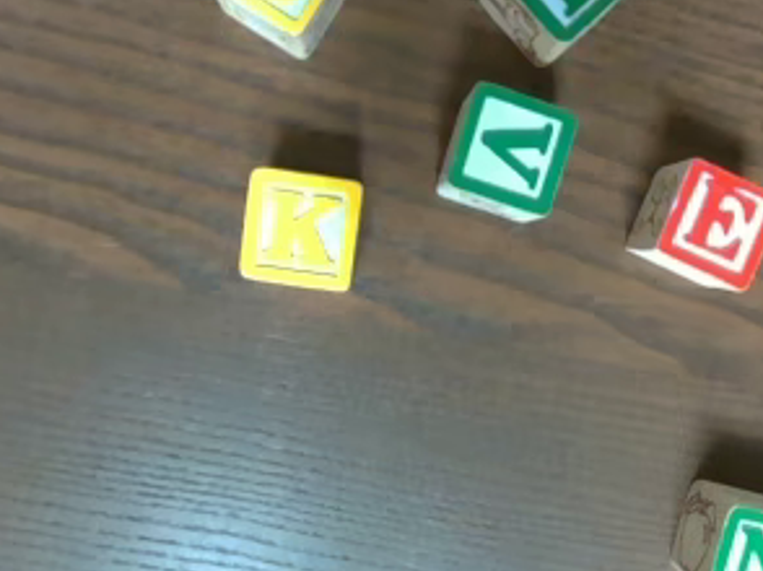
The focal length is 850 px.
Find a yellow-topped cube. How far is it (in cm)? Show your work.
Location: (304, 203)
Edges: (244, 222), (357, 237)
Apparent size = √((357 - 244)² + (237 - 222)²) = 114 px
Physical size ≈ 3.1 cm
Distance from the camera = focal length · physical size / apparent size = 850 · 3.1 / 114 = 23.1 cm
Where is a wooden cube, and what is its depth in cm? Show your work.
Location: (702, 234)
Edges: (683, 276), (729, 172)
Apparent size = √((729 - 683)² + (276 - 172)²) = 114 px
Physical size ≈ 3.2 cm
Distance from the camera = focal length · physical size / apparent size = 850 · 3.2 / 114 = 23.9 cm
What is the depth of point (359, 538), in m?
0.27
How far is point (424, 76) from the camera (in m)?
0.26
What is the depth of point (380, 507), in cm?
26.9
